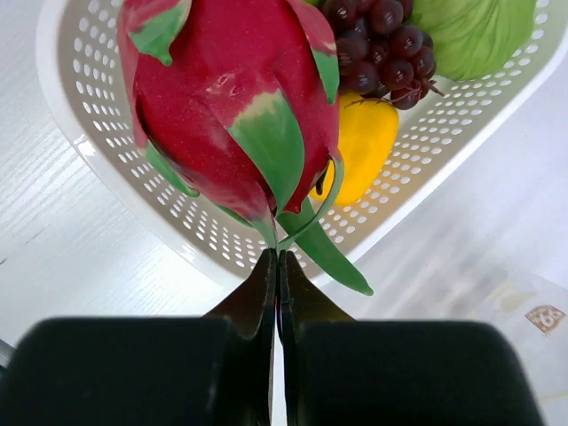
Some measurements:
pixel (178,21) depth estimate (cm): 9.2
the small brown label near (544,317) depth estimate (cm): 43.3
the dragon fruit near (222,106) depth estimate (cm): 9.8
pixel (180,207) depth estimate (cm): 24.1
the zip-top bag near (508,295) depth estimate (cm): 41.2
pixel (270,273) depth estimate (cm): 11.5
